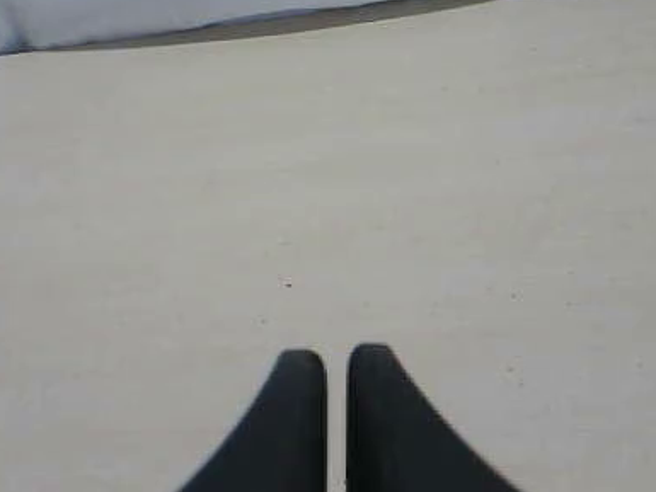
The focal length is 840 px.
Prompt: Need depth of the surface at x=310, y=460 from the camera.
Response: It's 87 mm away.

Prompt: Need depth of the surface at x=394, y=120 from the camera.
Response: It's 535 mm away.

Prompt: Need depth of the surface at x=360, y=295 from the camera.
Response: It's 401 mm away.

Prompt: Need depth of the surface at x=626, y=273 from the camera.
Response: It's 389 mm away.

